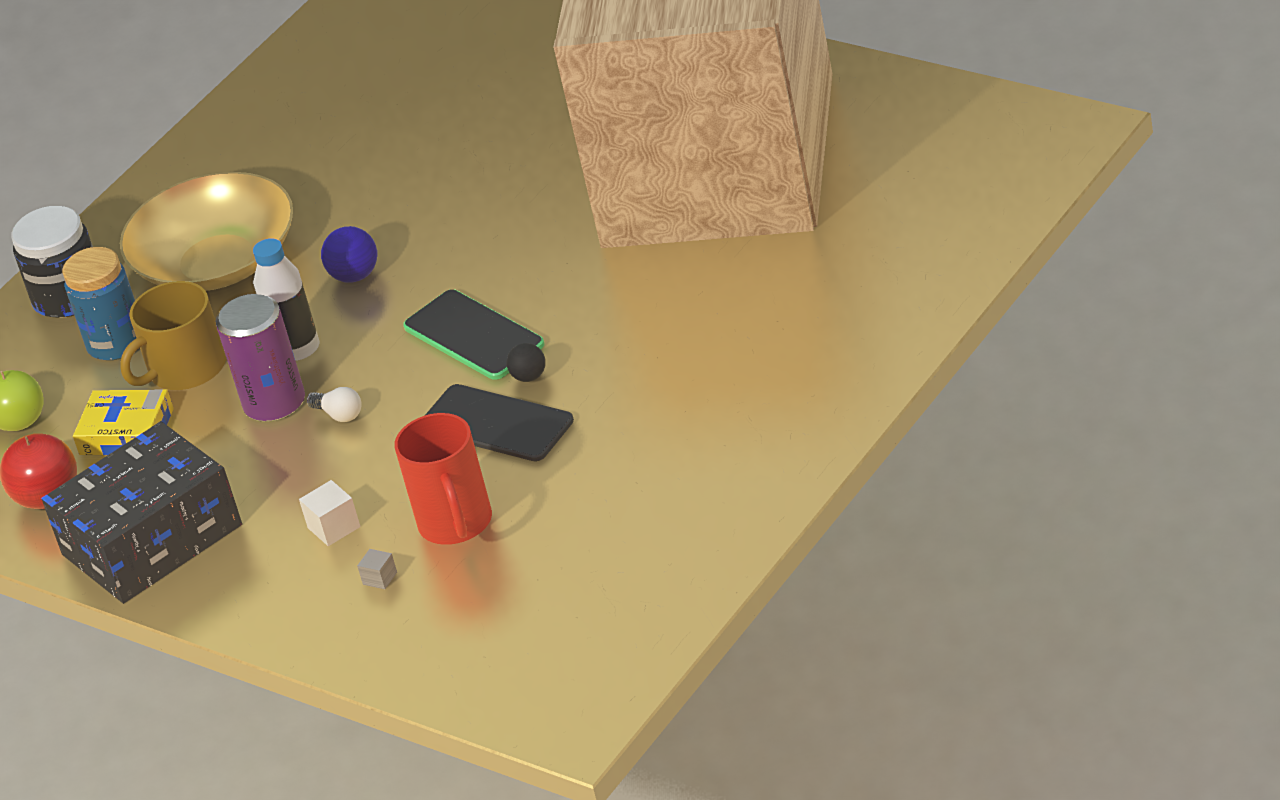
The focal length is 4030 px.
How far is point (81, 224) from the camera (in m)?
4.30
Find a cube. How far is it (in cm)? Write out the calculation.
Pixel: (329, 513)
Edge pixels: (315, 489), (343, 536)
Size in the image = sqrt((343 - 315)^2 + (536 - 489)^2) = 55 px
Physical size ≈ 5.4 cm
Depth = focal length * physical size / size in the image = 4030 * 5.4 / 55 = 395.7 cm
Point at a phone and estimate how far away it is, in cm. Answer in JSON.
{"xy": [505, 421], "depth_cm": 404.8}
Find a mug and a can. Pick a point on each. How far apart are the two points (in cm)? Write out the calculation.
Mug: pixel (174, 337), depth ≈ 415.1 cm
Can: pixel (260, 357), depth ≈ 407.0 cm
Difference in the image plane ≈ 9.9 cm
Depth difference = 415.1 - 407.0 = 8.1 cm
Straight-line distance = sqrt(difference in the image plane^2 + depth difference^2) = sqrt(9.9^2 + 8.1^2) = 12.8 cm
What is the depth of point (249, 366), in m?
4.08
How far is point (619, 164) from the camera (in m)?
4.18
